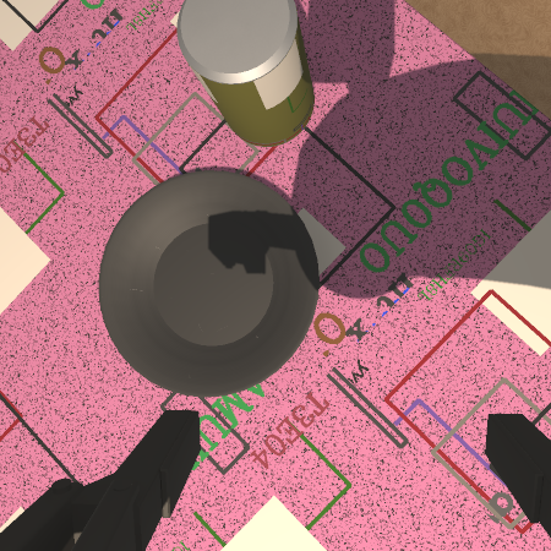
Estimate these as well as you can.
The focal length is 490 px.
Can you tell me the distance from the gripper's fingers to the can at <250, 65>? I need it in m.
0.219m

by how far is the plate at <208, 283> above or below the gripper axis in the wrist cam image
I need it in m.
Up 0.012m

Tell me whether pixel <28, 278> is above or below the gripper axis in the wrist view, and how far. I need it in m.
Up 0.012m

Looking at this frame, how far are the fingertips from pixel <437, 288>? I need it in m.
0.226m

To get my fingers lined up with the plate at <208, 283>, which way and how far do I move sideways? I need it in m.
Left 0.094m

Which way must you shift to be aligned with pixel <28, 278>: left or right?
Left

